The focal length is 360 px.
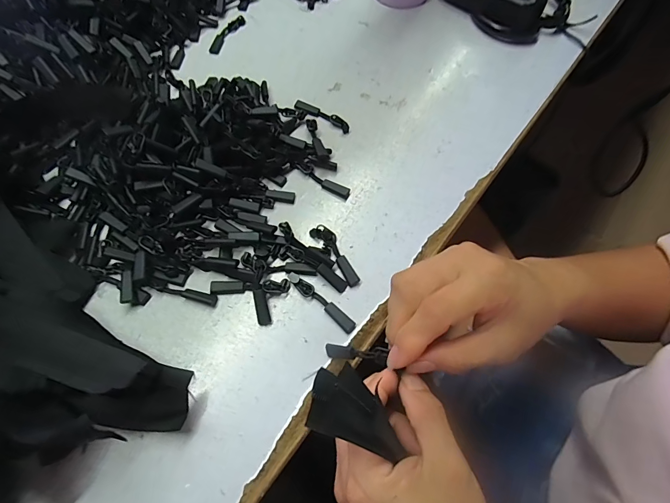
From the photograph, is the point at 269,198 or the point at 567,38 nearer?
the point at 269,198

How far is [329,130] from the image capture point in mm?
324

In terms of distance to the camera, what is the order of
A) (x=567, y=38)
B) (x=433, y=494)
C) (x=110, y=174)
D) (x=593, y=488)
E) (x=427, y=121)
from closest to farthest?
1. (x=433, y=494)
2. (x=593, y=488)
3. (x=110, y=174)
4. (x=427, y=121)
5. (x=567, y=38)

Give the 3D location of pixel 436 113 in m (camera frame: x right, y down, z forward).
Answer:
(0.095, -0.130, 0.337)

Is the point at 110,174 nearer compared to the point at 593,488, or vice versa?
the point at 593,488

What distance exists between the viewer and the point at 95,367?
199 mm

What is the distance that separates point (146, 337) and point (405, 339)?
177 mm

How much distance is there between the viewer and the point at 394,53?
1.189ft

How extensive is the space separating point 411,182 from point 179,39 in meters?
0.28

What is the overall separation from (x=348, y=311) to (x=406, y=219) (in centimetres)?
9.0

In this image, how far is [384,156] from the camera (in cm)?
31.5

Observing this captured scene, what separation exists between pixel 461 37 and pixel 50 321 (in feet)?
1.43

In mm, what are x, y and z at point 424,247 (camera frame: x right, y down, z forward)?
(70, -3, 280)

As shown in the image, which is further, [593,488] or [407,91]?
[407,91]

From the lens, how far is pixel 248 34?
0.38 meters

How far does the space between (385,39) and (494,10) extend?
0.377ft

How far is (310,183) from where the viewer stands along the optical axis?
0.30 m

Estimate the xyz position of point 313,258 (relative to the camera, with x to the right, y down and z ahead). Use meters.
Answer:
(-0.016, 0.005, 0.265)

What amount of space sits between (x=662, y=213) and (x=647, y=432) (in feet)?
5.97

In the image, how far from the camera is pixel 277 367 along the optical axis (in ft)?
0.79

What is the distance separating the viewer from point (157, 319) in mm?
253

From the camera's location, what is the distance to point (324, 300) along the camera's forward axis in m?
0.26

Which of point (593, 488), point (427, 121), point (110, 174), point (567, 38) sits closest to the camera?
point (593, 488)
